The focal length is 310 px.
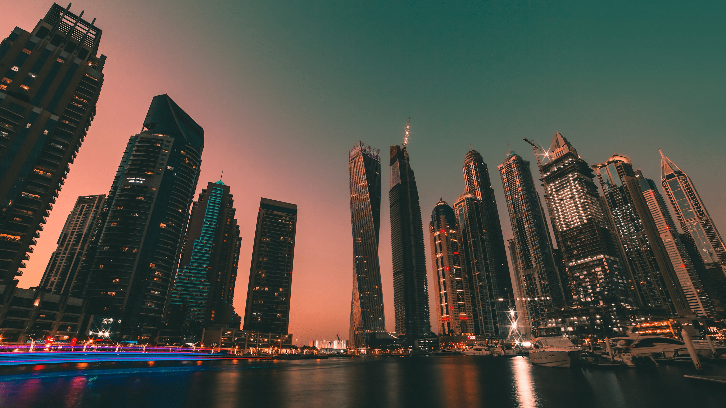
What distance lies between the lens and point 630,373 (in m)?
70.8

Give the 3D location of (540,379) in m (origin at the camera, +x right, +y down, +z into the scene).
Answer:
(37.09, 36.73, 64.88)

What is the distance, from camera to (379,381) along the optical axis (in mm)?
68500

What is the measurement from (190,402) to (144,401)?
217 inches

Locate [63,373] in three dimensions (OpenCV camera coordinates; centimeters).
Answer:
(-6420, 3631, 6656)

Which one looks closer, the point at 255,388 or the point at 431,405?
the point at 431,405

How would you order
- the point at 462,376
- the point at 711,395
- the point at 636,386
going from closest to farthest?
1. the point at 711,395
2. the point at 636,386
3. the point at 462,376

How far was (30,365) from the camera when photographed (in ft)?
255

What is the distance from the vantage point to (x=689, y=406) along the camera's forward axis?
36719mm

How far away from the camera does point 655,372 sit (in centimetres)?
7112

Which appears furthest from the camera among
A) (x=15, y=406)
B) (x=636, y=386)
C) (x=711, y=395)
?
(x=636, y=386)

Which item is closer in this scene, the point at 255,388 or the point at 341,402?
the point at 341,402

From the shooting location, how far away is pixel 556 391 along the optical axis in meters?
49.2

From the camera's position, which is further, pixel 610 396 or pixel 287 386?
pixel 287 386

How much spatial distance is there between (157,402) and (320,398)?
20.8m

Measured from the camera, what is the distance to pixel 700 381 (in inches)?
2169

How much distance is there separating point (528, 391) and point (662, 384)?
2427cm

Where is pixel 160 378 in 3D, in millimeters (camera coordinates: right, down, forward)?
(-43809, 37869, 67250)

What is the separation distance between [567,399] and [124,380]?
3019 inches

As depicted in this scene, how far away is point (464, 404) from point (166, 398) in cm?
4004

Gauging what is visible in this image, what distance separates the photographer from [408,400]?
43.8 metres

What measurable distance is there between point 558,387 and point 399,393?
89.0 feet

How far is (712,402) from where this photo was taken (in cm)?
3881
